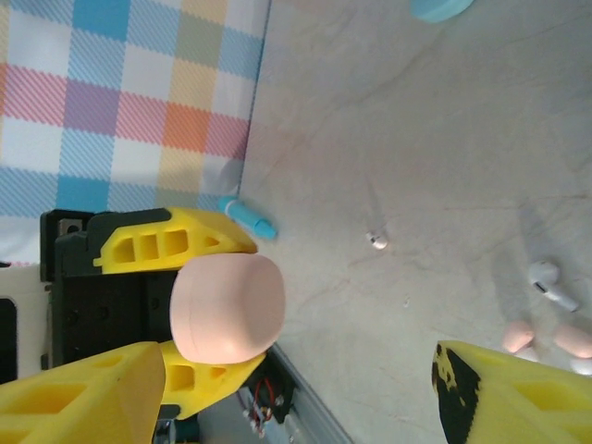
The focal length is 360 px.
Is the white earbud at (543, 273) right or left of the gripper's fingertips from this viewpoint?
right
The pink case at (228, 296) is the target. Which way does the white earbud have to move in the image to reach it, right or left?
left
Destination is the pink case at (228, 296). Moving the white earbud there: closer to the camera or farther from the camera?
closer
